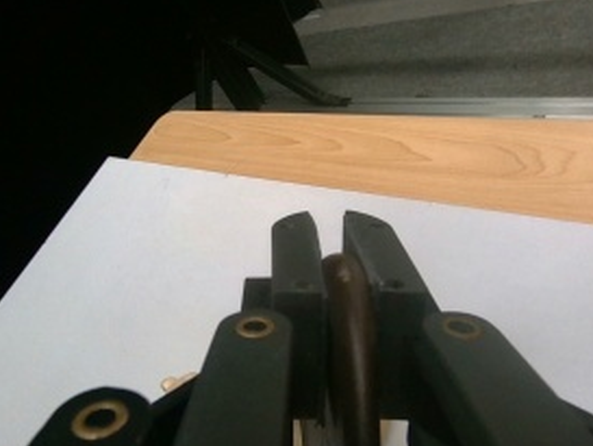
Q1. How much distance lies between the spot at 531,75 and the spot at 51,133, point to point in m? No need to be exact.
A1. The distance of the spot at 531,75 from the spot at 51,133 is about 1.2 metres.

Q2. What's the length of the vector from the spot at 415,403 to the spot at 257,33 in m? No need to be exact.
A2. The vector from the spot at 415,403 to the spot at 257,33 has a length of 1.5 metres.

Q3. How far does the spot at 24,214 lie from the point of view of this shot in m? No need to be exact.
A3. The distance between the camera and the spot at 24,214 comes out to 1.1 metres.

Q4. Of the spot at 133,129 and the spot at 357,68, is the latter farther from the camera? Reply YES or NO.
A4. YES

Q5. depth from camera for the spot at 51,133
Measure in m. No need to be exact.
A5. The spot at 51,133 has a depth from the camera of 1.1 metres.

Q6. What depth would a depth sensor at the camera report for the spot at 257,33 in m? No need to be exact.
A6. Along the camera's viewing axis, the spot at 257,33 is 1.5 metres out.

